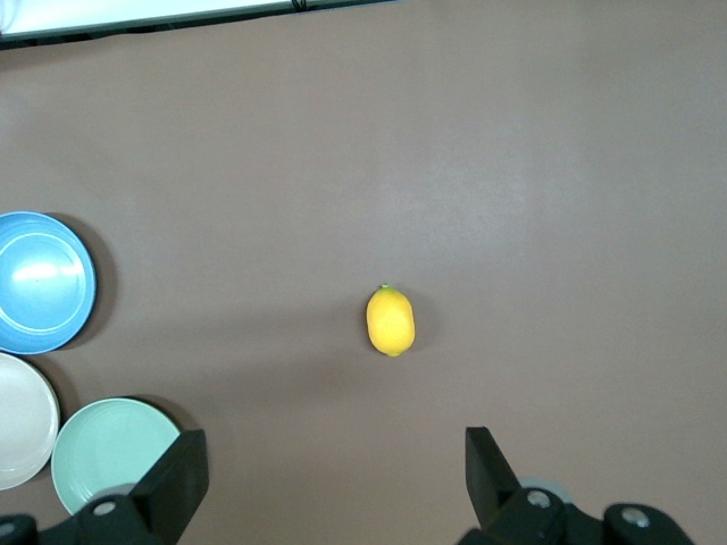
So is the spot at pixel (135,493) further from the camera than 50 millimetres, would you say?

yep

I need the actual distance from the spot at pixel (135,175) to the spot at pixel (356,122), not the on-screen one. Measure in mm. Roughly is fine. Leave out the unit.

315

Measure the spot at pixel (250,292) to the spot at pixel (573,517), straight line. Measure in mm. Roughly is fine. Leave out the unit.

550

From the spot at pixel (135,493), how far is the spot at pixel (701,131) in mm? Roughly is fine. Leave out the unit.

711

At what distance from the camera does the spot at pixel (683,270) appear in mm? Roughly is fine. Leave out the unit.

575

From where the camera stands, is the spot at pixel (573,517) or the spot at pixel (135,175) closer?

spot at pixel (573,517)

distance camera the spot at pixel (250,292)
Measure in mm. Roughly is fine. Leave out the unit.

610

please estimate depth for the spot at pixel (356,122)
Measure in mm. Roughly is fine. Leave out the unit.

588

